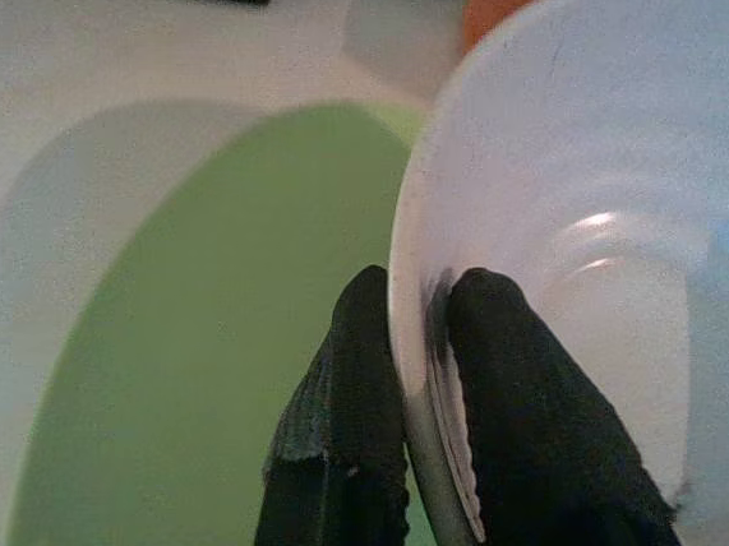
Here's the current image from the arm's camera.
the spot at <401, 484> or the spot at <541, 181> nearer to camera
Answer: The spot at <401, 484>.
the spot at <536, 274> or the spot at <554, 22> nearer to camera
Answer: The spot at <554, 22>.
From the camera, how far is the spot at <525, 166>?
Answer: Around 122mm.
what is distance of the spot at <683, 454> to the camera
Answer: Around 122mm.
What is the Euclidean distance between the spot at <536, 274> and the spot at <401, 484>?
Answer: Around 86mm.
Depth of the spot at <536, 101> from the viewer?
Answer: Around 111mm.
